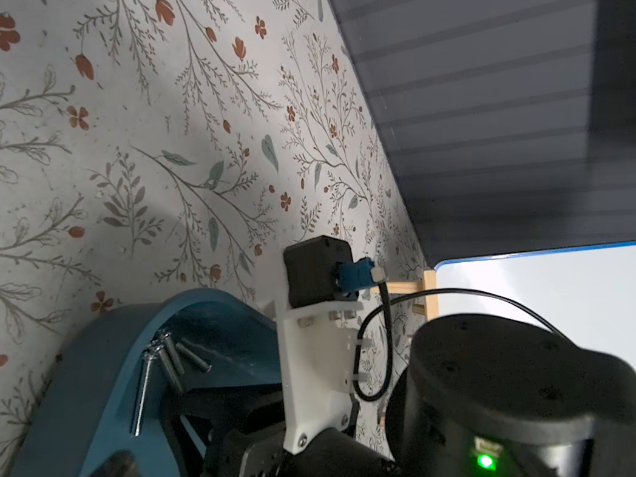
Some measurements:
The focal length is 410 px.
The screws at 163,356 appear at a camera distance of 24.3 centimetres.
The distance of the screws at 163,356 from pixel 207,278 is about 5.9 centimetres.
The estimated depth of pixel 42,277 from the camera is 19.0 centimetres.
Relative to the camera, pixel 207,278 sits at a depth of 28.3 centimetres.
Of the two, pixel 299,213 and pixel 361,243, the one nearest the camera is pixel 299,213.
The picture puts pixel 155,471 at a depth of 23.8 centimetres.
